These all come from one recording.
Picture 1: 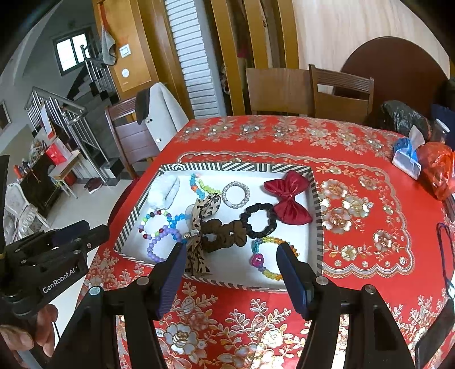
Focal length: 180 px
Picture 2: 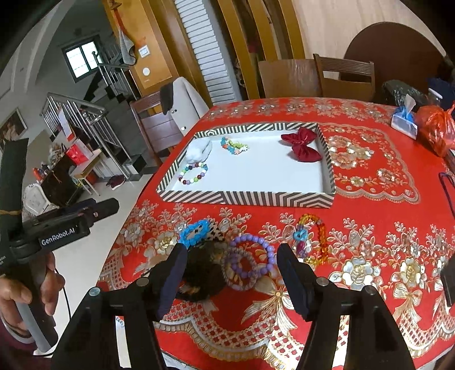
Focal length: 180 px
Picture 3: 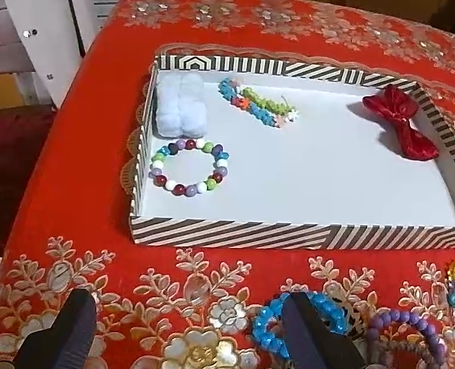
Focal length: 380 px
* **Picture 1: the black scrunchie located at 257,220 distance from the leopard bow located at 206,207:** 91 millimetres
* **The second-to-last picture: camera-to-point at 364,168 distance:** 275 millimetres
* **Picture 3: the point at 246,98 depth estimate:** 404 millimetres
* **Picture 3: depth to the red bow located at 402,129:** 390 millimetres
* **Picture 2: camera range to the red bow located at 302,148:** 329 millimetres
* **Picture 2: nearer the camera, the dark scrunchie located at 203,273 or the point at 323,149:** the dark scrunchie located at 203,273
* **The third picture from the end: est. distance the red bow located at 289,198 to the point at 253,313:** 187 millimetres
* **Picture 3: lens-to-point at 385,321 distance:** 256 millimetres
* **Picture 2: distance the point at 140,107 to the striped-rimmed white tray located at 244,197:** 1032 millimetres
